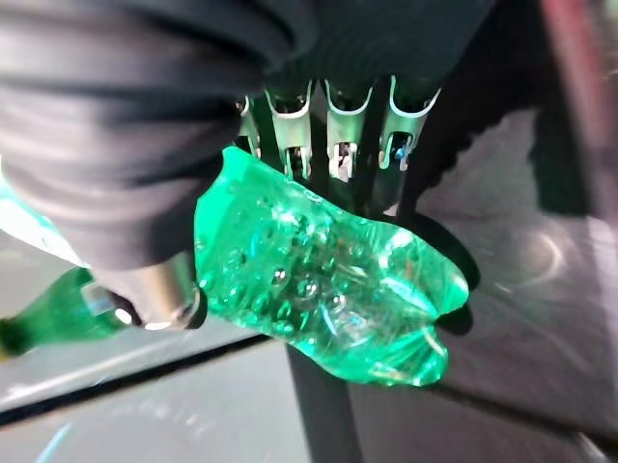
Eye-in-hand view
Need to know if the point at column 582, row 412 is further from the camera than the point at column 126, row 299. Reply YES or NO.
YES
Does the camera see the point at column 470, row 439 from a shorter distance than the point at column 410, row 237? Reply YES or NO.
NO
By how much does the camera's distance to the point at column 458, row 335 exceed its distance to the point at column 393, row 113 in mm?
The point at column 458, row 335 is farther by 43 mm.
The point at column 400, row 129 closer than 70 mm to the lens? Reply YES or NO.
NO
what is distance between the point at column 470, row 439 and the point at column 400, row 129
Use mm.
I'd say 155 mm.
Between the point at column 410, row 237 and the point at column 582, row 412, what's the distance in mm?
I'd say 93 mm.
